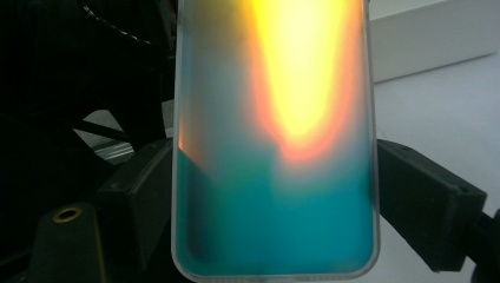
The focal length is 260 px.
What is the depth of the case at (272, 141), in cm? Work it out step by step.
Physical size ≈ 6.5 cm
Endpoints: (173, 141), (376, 141)
Apparent size = 376 - 173 = 203 px
Depth = focal length * physical size / apparent size = 260 * 6.5 / 203 = 8.3 cm
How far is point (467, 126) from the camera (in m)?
0.272
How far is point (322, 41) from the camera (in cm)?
8.5
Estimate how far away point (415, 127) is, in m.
0.284
